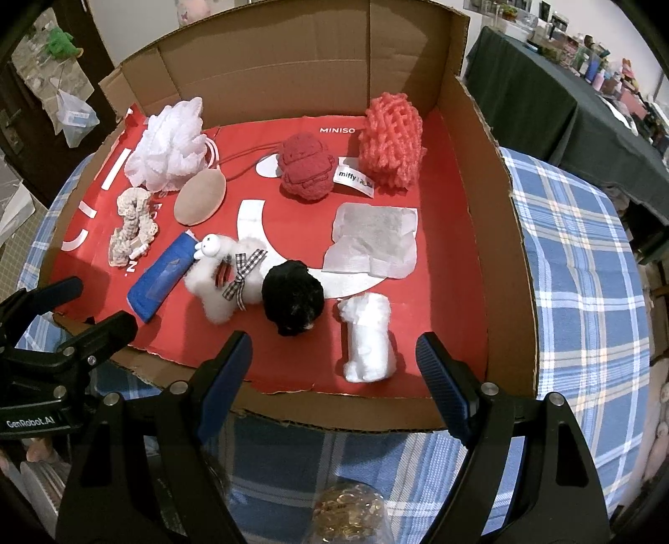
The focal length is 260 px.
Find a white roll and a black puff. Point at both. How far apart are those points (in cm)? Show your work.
White roll: at (370, 337), depth ≈ 12.8 cm
Black puff: at (293, 296), depth ≈ 13.0 cm
Difference in the image plane ≈ 4.5 cm
Depth difference = 13.0 − 12.8 = 0.2 cm
Total distance = √(difference in the image plane² + depth difference²) = √(4.5² + 0.2²) = 4.5 cm
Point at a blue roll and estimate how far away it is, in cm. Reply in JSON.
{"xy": [161, 278], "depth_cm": 15.7}
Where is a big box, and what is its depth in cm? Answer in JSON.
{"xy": [473, 176], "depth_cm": 13.9}
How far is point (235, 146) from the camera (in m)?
0.232
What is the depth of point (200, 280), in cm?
15.7
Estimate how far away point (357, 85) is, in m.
0.202
